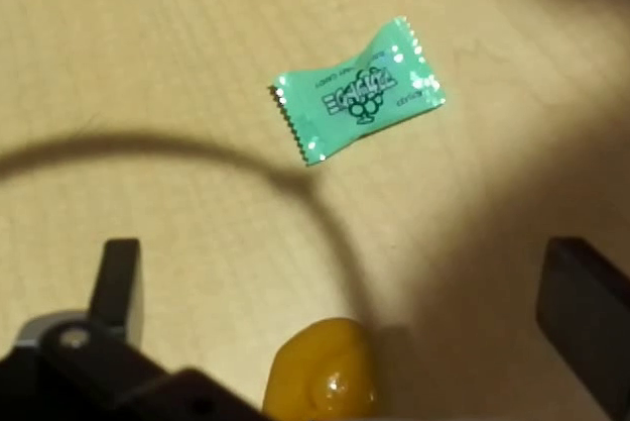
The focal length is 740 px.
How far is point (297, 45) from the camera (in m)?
0.29
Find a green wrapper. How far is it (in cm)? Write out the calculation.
Location: (359, 93)
Opposite edges: (288, 125), (425, 59)
Size in pixels = √((425 - 288)² + (125 - 59)²) = 152 px
Physical size ≈ 5.7 cm
Depth = focal length × physical size / size in pixels = 740 × 5.7 / 152 = 27.8 cm
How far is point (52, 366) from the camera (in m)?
0.11
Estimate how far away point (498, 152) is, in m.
0.27
